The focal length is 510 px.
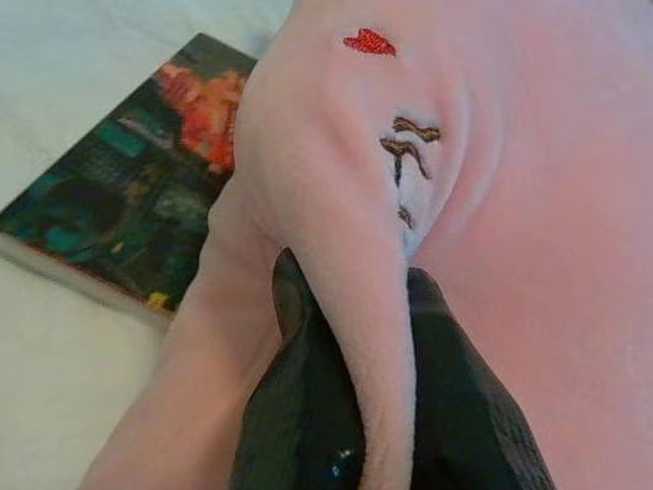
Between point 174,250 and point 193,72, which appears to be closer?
point 174,250

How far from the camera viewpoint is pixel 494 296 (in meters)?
0.111

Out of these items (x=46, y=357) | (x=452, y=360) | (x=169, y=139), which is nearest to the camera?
(x=452, y=360)

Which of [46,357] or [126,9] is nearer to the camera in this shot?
[46,357]

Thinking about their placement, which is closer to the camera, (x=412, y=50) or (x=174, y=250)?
(x=412, y=50)

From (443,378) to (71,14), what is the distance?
0.286 metres

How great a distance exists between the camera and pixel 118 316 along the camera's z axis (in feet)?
0.579

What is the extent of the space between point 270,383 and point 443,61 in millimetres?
91

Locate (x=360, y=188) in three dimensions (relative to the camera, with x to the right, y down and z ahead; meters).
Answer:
(0.005, -0.009, 0.078)

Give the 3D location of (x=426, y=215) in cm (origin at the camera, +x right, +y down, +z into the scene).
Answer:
(1.9, -0.6, 9.9)

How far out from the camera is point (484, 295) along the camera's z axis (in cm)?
11.1

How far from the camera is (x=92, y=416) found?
0.155 m

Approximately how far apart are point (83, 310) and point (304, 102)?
123 millimetres

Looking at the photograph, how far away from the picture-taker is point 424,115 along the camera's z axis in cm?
10.7

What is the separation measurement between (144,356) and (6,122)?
0.115 meters

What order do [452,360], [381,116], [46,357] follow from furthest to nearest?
[46,357]
[381,116]
[452,360]

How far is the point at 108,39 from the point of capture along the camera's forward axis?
0.865 ft

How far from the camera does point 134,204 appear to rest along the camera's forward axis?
0.662ft

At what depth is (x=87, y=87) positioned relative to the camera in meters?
0.235

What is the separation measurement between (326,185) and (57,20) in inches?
9.78

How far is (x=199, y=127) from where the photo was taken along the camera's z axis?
0.808 feet

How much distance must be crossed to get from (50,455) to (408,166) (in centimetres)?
13.1

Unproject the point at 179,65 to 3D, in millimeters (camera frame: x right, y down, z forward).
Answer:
(-79, -97, 271)
